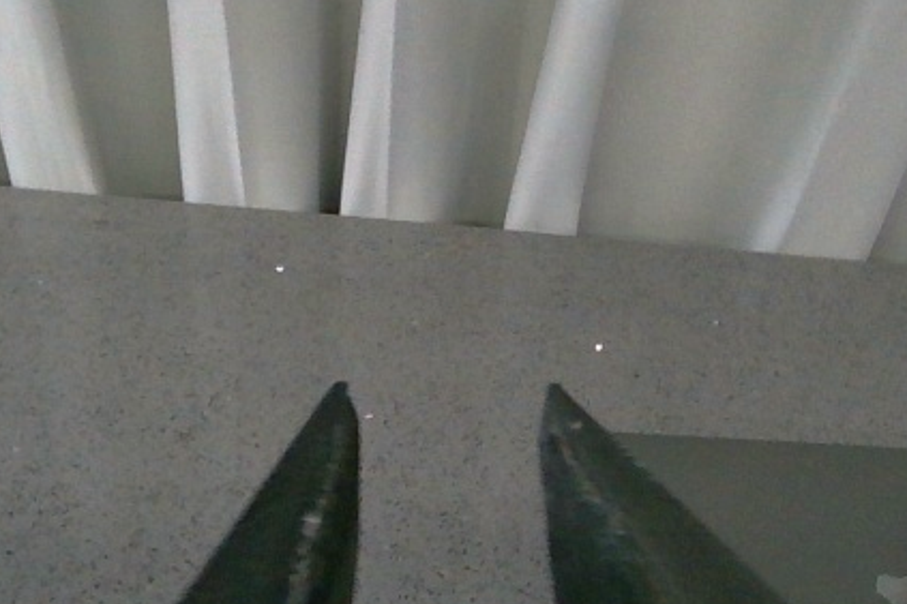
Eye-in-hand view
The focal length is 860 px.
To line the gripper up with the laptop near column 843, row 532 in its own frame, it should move 23 cm right and 27 cm down.
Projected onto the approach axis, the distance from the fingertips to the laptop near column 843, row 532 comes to 21 cm.
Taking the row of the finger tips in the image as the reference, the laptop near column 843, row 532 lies below it.
